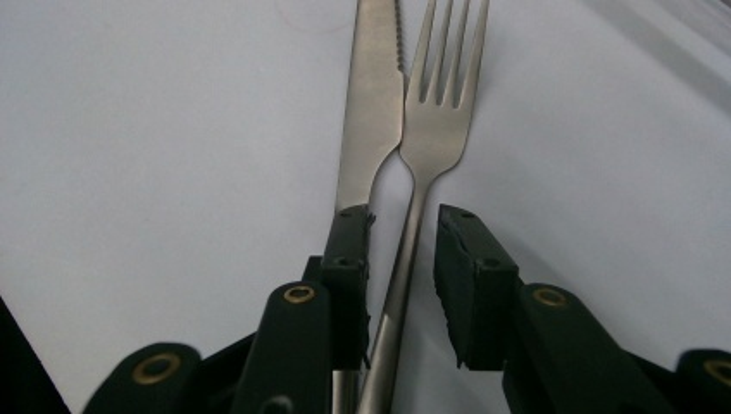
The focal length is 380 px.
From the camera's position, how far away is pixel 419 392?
11.6 cm

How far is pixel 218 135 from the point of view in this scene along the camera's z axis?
0.460 feet

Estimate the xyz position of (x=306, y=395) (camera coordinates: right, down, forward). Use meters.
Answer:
(-0.007, 0.024, 0.048)

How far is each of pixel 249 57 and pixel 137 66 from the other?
4.8cm

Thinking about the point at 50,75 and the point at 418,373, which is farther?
the point at 50,75

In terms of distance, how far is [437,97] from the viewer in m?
0.132

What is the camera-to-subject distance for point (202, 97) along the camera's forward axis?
0.144 metres

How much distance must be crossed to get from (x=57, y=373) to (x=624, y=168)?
206mm

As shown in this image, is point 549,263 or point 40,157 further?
point 40,157

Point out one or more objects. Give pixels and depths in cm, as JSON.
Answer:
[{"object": "fork", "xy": [435, 135], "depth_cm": 12.8}, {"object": "knife", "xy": [371, 104], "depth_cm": 13.3}]

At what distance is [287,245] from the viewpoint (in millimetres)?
129

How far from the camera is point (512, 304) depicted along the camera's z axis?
0.073 meters

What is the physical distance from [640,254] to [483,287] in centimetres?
7.5

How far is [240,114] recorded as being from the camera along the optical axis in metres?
0.141

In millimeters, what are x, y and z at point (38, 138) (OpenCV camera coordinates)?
(-132, -28, 150)

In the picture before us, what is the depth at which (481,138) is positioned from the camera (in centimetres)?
12.7

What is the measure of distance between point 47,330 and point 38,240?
0.112 feet

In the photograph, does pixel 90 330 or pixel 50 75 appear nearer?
pixel 90 330
